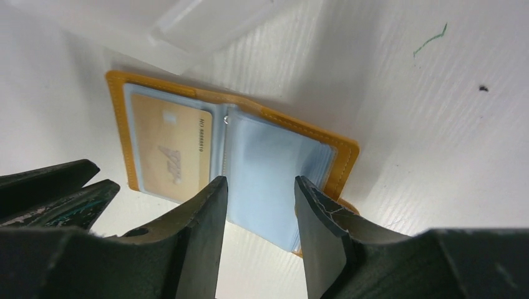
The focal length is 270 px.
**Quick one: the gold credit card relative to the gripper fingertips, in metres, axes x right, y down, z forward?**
-0.056, -0.033, 0.021

